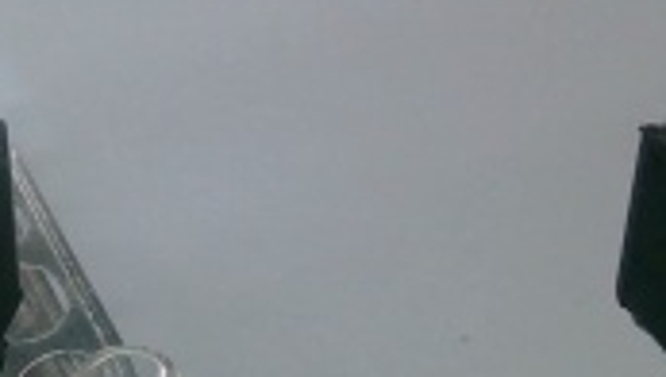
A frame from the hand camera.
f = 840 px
**Question:** Need the closer of point (163,301) and point (421,17) to the camera.
**Answer:** point (163,301)

**Question:** Please tell me the depth of point (86,51) as seen from the camera.
**Answer:** about 34 centimeters

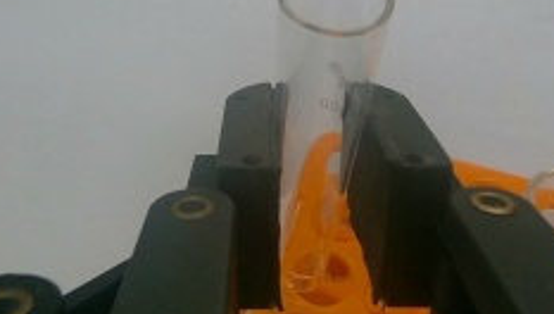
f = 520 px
**Question:** Need the closer of point (234,139) and point (474,151) to the camera.
**Answer:** point (234,139)

**Question:** Please tell me the depth of point (307,84) as seen from the camera.
**Answer:** about 8 centimeters

